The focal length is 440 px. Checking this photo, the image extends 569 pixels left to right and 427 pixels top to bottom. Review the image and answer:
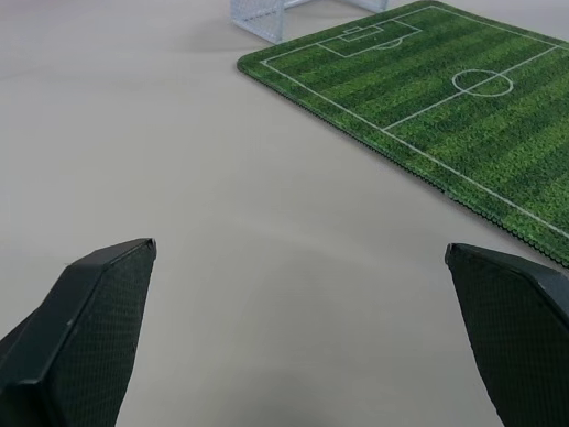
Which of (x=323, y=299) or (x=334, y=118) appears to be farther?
(x=334, y=118)

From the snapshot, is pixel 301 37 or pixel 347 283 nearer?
pixel 347 283

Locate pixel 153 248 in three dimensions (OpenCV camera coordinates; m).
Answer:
(-0.030, 0.008, 0.099)

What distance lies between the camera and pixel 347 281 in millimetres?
150

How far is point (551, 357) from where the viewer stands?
0.066 m

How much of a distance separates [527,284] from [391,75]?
0.224 meters

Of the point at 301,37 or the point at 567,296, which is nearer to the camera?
the point at 567,296

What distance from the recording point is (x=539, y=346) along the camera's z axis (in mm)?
69

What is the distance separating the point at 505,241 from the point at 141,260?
0.138 metres

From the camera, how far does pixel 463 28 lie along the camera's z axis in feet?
1.097

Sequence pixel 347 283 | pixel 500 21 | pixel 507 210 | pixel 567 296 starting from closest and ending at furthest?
pixel 567 296 → pixel 347 283 → pixel 507 210 → pixel 500 21

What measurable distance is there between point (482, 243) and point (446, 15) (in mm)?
256

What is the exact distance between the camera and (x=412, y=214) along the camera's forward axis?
0.595ft

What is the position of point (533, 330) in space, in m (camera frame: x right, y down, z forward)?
(0.040, 0.019, 0.071)

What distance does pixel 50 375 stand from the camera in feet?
0.181

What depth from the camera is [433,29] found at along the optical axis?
13.15 inches

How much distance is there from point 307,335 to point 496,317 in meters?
0.062

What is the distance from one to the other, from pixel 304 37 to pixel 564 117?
0.178m

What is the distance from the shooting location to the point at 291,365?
0.124m

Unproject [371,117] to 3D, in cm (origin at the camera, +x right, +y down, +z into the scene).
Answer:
(4.6, -5.1, 23.5)

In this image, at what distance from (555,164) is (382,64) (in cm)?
12.8

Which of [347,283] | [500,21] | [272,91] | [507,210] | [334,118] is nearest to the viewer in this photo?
[347,283]

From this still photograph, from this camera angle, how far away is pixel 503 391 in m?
0.079
